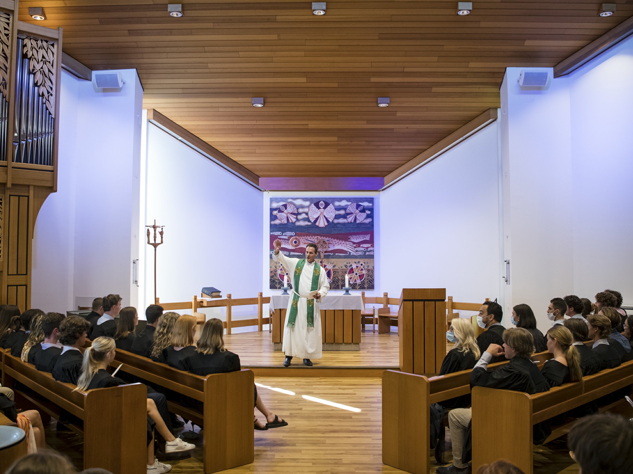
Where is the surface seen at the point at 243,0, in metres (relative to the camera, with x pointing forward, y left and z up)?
(6.05, 0.80, 2.58)

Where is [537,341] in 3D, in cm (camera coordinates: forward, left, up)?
(506, -199, -94)

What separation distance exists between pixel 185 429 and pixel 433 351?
3.06 m

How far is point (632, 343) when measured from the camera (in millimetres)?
4777

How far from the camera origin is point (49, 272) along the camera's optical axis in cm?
721

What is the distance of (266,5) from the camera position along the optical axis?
6.12m

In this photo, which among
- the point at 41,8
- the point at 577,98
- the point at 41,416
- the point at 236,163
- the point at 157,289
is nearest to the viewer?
the point at 41,416

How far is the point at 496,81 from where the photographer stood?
792 centimetres

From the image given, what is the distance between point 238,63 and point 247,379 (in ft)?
15.5

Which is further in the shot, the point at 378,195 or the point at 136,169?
the point at 378,195

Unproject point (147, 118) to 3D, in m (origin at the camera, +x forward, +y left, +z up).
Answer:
(8.89, 2.71, 1.90)

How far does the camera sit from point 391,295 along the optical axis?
11686 millimetres

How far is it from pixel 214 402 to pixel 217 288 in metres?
6.87

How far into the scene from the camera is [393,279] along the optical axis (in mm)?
11612

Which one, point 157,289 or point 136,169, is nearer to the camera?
point 136,169

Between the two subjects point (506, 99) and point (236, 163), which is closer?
point (506, 99)

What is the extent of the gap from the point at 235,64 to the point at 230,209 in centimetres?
413

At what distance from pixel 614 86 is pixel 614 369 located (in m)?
4.15

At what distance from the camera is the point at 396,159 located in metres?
11.1

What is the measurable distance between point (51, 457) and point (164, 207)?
26.9 feet

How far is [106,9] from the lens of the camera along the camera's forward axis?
6.26 m

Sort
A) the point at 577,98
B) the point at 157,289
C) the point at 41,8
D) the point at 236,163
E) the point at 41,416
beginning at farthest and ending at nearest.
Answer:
the point at 236,163, the point at 157,289, the point at 577,98, the point at 41,8, the point at 41,416

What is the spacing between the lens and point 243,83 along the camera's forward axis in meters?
7.95
